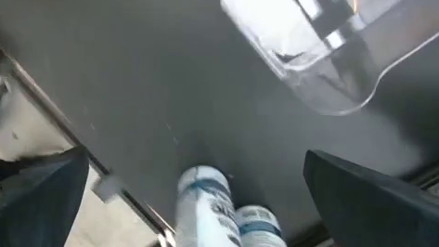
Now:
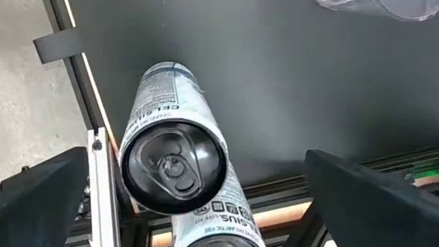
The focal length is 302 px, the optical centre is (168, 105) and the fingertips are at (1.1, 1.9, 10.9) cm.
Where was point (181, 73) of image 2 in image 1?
[202, 189]
